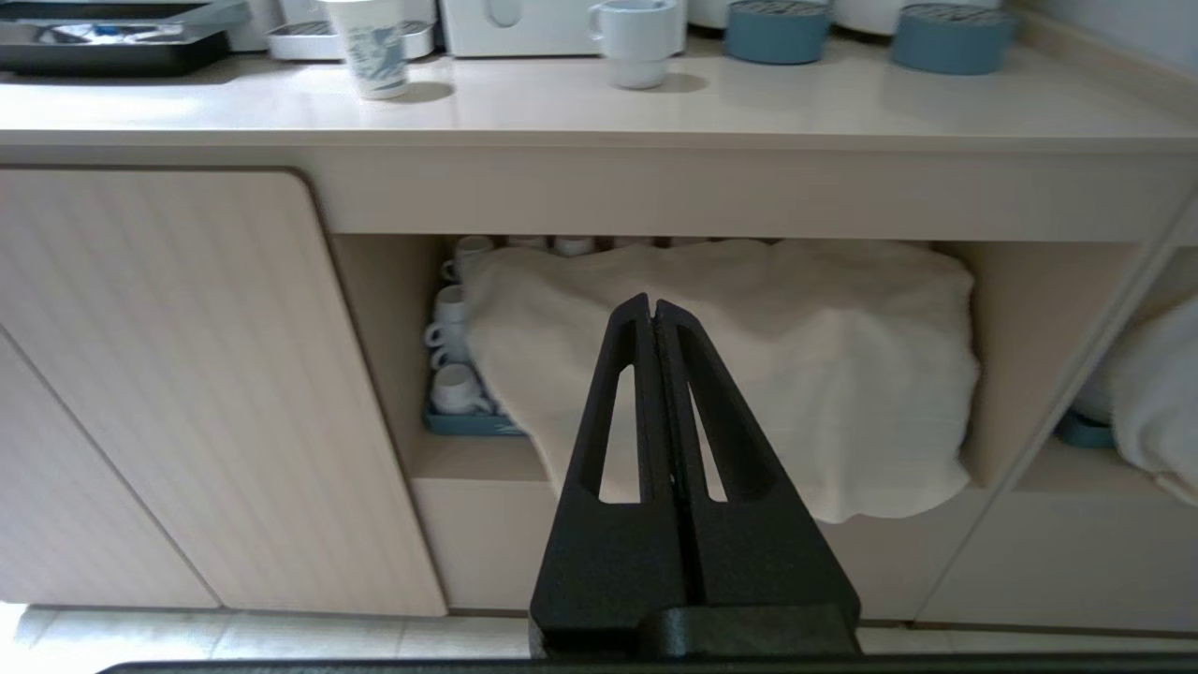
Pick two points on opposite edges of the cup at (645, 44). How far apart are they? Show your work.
Actual size ≈ 7.9 cm
Opposite edges: (599, 44), (677, 44)
Size in pixels = 677 - 599 = 78 px
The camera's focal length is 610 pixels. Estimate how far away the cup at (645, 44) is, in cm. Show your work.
Depth = focal length * actual size / size in pixels = 610 * 7.9 / 78 = 61.8 cm
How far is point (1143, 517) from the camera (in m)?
0.861
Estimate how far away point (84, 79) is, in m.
0.686
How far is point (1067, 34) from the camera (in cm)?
70.9
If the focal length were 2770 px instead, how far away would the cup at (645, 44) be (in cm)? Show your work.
Depth = focal length * actual size / size in pixels = 2770 * 7.9 / 78 = 280.6 cm
